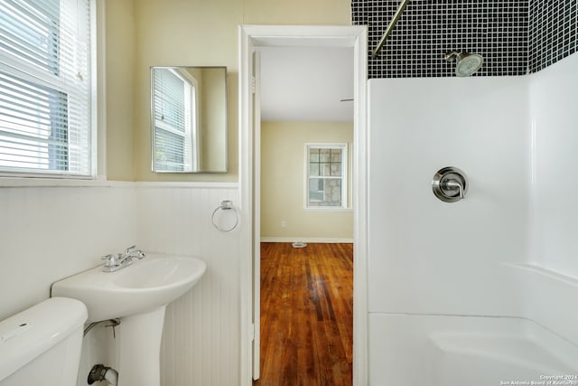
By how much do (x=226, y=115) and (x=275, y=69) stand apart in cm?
177

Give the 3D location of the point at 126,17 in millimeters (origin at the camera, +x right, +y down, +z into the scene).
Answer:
(-897, -969, 1382)

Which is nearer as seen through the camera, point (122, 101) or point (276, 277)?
point (122, 101)

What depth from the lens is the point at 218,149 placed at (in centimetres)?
143

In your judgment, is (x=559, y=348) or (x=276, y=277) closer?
(x=559, y=348)

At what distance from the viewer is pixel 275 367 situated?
5.35 feet

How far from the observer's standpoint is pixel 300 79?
3.14 meters

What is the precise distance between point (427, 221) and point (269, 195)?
419 cm

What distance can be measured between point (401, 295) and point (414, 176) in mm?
613

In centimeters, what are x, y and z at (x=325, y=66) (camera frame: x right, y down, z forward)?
(41, -142, 281)

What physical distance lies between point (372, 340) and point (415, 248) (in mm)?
536

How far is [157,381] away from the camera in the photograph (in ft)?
3.80

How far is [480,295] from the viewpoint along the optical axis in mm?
1242

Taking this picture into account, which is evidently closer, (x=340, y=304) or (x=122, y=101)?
(x=122, y=101)

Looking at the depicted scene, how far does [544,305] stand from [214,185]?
1680 mm

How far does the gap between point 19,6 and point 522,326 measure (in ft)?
8.24

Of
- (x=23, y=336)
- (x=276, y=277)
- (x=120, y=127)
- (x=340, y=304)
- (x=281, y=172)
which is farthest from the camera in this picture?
(x=281, y=172)

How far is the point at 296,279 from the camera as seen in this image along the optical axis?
317 centimetres

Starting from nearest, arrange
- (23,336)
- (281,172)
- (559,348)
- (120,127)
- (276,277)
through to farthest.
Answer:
(23,336), (559,348), (120,127), (276,277), (281,172)

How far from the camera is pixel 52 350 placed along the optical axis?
72 cm

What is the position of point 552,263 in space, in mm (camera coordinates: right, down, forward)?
(1190, 319, 1130)

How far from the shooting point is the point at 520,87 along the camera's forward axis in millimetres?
1218

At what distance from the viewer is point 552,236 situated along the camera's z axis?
44.6 inches
